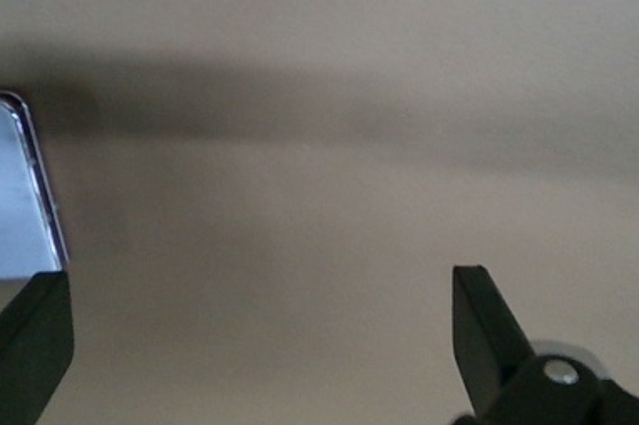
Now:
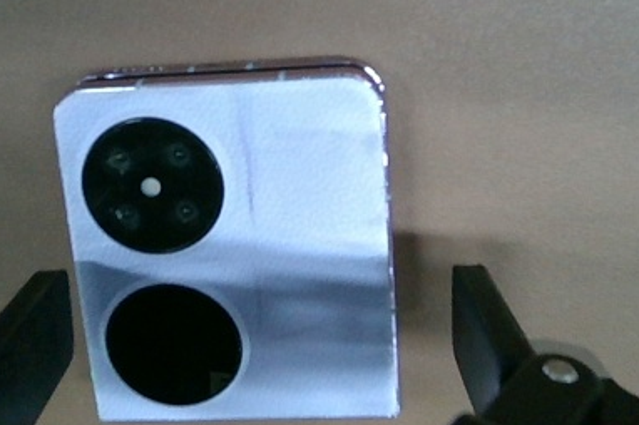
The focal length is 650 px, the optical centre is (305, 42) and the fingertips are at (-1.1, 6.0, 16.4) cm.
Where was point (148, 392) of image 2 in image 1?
out of view
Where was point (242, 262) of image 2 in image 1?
out of view
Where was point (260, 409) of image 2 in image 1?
out of view
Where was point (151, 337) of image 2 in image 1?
out of view
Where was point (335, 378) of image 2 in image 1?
[21, 255]
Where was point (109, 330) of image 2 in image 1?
out of view
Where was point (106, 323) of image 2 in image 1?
out of view
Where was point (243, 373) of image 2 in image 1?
out of view
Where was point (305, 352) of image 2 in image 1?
[2, 243]
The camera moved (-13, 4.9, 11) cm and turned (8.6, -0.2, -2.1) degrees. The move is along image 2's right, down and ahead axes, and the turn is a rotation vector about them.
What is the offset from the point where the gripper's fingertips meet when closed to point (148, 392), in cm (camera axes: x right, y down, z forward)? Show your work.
In image 1: out of view, so can't triangulate
Depth by eye ~ 14.8 cm
Right of the camera = (x - centre x) * depth / focal length = (148 - 305) * 14.8 / 650 = -3.6 cm
Down from the camera = (y - centre y) * depth / focal length = (392 - 42) * 14.8 / 650 = 8.0 cm
Offset = (right, down, depth) - fingertips = (-3.6, 8.0, 14.8) - (-1.1, 6.0, 16.4) = (-2.5, 2.0, -1.6) cm
Would the fingertips close on that exact spot? no
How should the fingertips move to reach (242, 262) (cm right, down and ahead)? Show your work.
In image 1: out of view, so can't triangulate
Depth by eye ~ 14.1 cm
Right of the camera = (x - centre x) * depth / focal length = (242 - 305) * 14.1 / 650 = -1.4 cm
Down from the camera = (y - centre y) * depth / focal length = (262 - 42) * 14.1 / 650 = 4.8 cm
Offset = (right, down, depth) - fingertips = (-1.4, 4.8, 14.1) - (-1.1, 6.0, 16.4) = (-0.3, -1.2, -2.3) cm
Would the fingertips close on that exact spot? maybe
